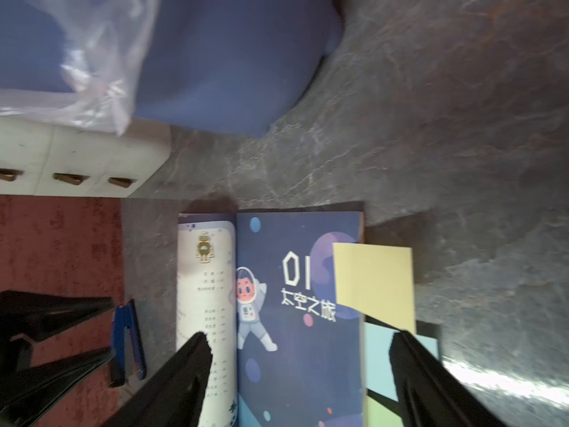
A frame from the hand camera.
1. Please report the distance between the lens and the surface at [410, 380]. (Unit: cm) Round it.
8 cm.
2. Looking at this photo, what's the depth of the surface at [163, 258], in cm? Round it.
48 cm.
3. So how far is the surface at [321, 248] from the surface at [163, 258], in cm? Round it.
37 cm.
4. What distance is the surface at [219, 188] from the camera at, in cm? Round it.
36 cm.
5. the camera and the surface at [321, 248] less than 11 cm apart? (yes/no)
No.
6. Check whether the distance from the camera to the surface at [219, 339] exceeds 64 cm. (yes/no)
No.
